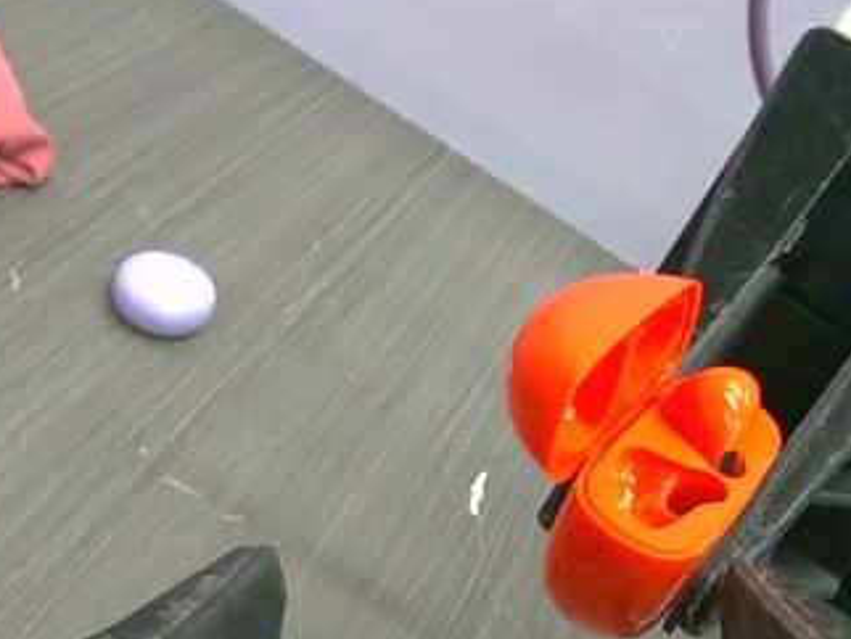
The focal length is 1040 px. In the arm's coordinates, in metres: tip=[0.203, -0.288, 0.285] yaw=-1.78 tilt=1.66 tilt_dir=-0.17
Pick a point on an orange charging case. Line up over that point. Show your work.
Orange charging case: at (667, 452)
Going straight down, the gripper lands at: (497, 572)
Offset right in the picture ≈ 0.017 m
Offset up in the picture ≈ 0.011 m
Picture right, in the arm's axes = (cos(yaw), sin(yaw)) = (cos(-1.78), sin(-1.78)) = (-0.208, -0.978)
Picture up, in the arm's axes = (-sin(yaw), cos(yaw)) = (0.978, -0.208)
Move = offset right × picture right + offset up × picture up = 0.017 × (-0.208, -0.978) + 0.011 × (0.978, -0.208) = (0.007, -0.019) m
Target = tip + move = (0.203, -0.288) + (0.007, -0.019) = (0.210, -0.307) m
Distance to move = √(0.007² + (-0.019)²) = 0.02025 m
Lined up before moving (within 0.02 m)? 0.02025 ≥ 0.02, so no
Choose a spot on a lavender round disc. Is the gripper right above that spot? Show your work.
Lavender round disc: at (162, 294)
Going straight down, the gripper lands at: (497, 572)
Offset right in the picture ≈ -0.083 m
Offset up in the picture ≈ 0.316 m
Picture right, in the arm's axes = (cos(yaw), sin(yaw)) = (cos(-1.78), sin(-1.78)) = (-0.208, -0.978)
Picture up, in the arm's axes = (-sin(yaw), cos(yaw)) = (0.978, -0.208)
Move = offset right × picture right + offset up × picture up = -0.083 × (-0.208, -0.978) + 0.316 × (0.978, -0.208) = (0.326, 0.015) m
Target = tip + move = (0.203, -0.288) + (0.326, 0.015) = (0.529, -0.273) m
Distance to move = √(0.326² + 0.015²) = 0.326 m
Lined up (within 0.02 m)? 0.326 ≥ 0.02, so no
